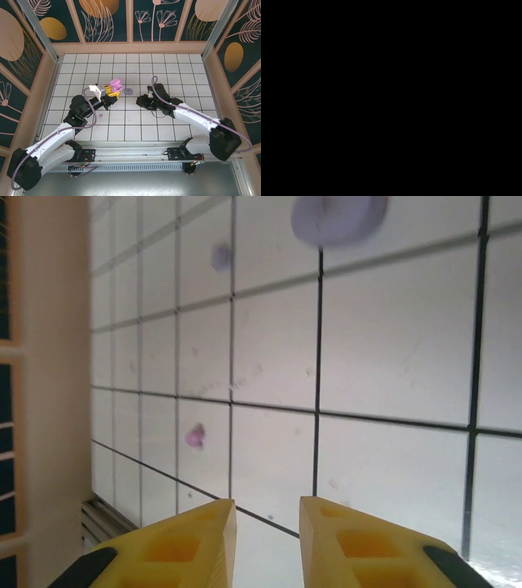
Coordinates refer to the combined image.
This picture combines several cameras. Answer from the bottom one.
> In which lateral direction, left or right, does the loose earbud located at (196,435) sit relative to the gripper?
Left
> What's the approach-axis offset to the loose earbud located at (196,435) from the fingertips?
Around 22 centimeters
